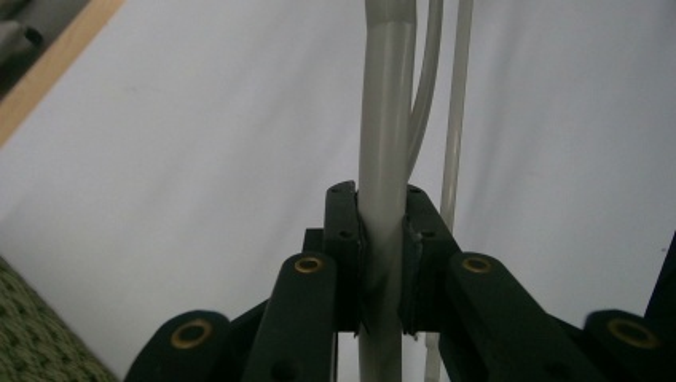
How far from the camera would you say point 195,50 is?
31.3cm

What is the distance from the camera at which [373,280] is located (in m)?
0.086

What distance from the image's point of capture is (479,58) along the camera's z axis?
242 mm

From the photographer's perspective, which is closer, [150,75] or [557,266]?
[557,266]

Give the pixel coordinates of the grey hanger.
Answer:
(385, 144)

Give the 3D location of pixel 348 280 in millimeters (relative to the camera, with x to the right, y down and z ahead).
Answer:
(2, 21, 79)

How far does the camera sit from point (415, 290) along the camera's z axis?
3.08 inches

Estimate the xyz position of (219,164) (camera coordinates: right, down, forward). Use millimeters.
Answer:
(-90, -20, 261)

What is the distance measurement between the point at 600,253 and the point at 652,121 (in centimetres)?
8.7

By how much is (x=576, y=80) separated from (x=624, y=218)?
92 millimetres

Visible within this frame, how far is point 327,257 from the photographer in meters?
0.076

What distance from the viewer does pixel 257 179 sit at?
0.249m

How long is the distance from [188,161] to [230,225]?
0.224 ft

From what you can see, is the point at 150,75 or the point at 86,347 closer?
the point at 86,347

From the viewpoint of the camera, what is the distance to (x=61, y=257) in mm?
267

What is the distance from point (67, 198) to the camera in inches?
11.28

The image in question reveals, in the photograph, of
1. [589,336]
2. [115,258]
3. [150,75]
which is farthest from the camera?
[150,75]

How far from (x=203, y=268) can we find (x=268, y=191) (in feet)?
0.223
